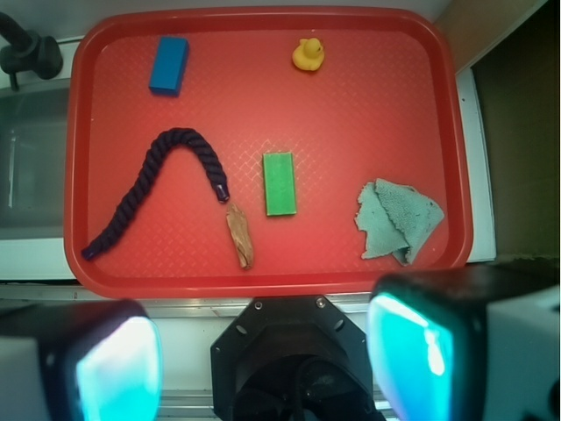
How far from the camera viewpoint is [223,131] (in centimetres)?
30.2

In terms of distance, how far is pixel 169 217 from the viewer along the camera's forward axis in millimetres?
293

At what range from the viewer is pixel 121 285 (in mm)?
278

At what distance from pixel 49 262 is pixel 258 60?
312 mm

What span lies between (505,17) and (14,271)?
0.550 m

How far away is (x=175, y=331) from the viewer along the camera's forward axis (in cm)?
29.2

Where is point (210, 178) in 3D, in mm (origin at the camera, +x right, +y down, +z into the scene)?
(-56, -37, 292)

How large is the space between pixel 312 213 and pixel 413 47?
22.6 cm

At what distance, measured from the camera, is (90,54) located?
0.301m

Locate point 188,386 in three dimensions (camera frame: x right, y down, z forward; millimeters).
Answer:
(-81, 176, 288)

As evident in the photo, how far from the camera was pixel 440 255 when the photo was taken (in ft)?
0.973

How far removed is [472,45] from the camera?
0.896 feet

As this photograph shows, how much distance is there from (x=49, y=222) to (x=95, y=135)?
0.106 metres

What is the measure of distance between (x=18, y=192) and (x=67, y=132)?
3.70 inches

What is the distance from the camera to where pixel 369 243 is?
0.294m

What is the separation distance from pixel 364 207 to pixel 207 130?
182 millimetres

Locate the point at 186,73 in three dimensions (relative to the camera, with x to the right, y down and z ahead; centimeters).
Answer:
(-8.7, -15.4, 30.8)

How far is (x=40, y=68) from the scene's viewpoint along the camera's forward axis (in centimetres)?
29.3
